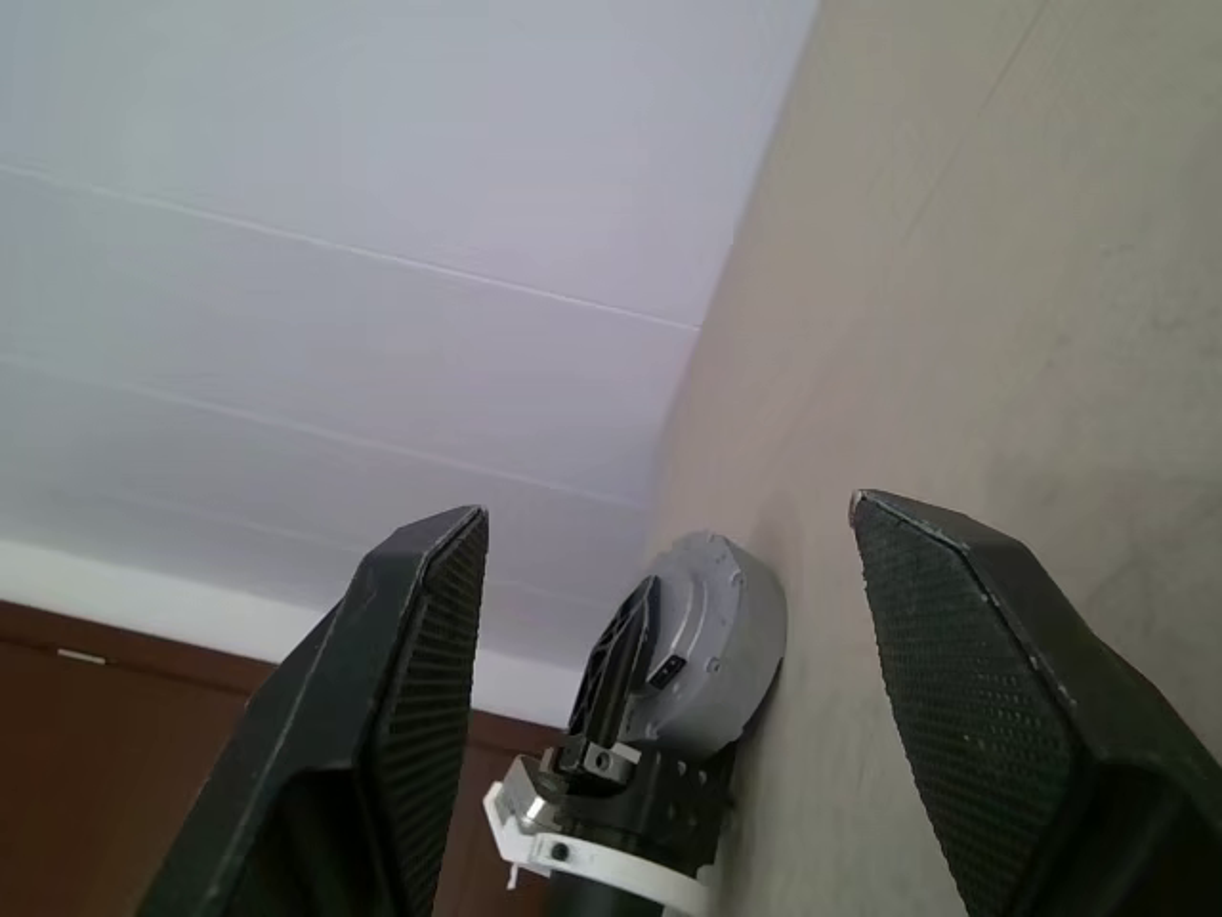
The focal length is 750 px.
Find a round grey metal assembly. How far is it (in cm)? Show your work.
Position in the image: (718, 639)
Opposite edges: (692, 754), (728, 540)
Size in pixels = √((728 − 692)² + (754 − 540)²) = 217 px
Real size ≈ 7.3 cm
Depth = focal length × real size ÷ size in pixels = 750 × 7.3 ÷ 217 = 25.2 cm
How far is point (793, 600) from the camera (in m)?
0.258
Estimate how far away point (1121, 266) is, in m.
0.127
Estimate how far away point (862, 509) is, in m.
0.101
